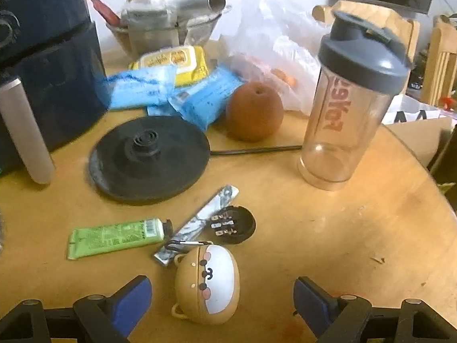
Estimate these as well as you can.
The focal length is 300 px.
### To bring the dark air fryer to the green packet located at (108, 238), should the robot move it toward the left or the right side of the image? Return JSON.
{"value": "right"}

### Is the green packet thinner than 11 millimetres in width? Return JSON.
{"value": false}

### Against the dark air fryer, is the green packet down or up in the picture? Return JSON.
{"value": "down"}

